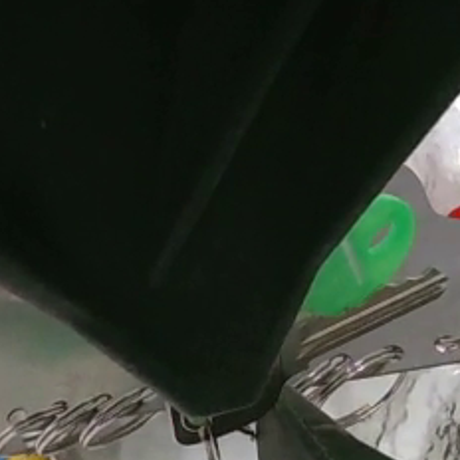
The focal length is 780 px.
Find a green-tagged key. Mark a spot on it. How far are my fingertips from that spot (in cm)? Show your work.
Where the fingertips would meet: at (110, 399), depth ≈ 14.9 cm
Green-tagged key: at (365, 260), depth ≈ 11.9 cm
Ahead = object depth − fingertip depth = 11.9 − 14.9 = -3.0 cm
Right of the fingertips ≈ 4.0 cm
Down from the fingertips ≈ -2.5 cm
Straight-line distance = √(ahead² + right² + down²) = √((-3.0)² + 4.0² + (-2.5)²) = 5.6 cm
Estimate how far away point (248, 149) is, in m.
0.077
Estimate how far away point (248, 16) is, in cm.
6.3
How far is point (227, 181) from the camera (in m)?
0.079
